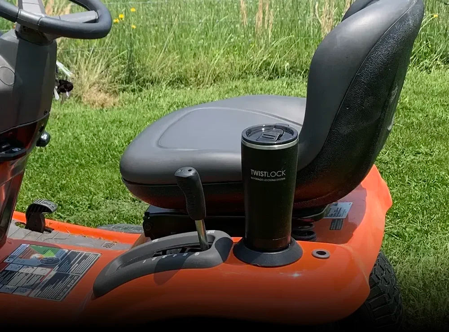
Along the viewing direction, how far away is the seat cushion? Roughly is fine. 1.6m
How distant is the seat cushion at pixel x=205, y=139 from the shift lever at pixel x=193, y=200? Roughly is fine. 0.2m
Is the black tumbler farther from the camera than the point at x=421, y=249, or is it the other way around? the point at x=421, y=249
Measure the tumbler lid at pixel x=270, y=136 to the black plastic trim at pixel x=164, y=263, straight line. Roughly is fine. 0.3m
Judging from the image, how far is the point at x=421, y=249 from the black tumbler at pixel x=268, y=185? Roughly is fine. 0.9m
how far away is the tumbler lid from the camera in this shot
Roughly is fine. 1.3m
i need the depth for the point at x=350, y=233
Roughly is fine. 1.5m
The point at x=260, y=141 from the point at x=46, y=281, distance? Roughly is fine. 0.5m
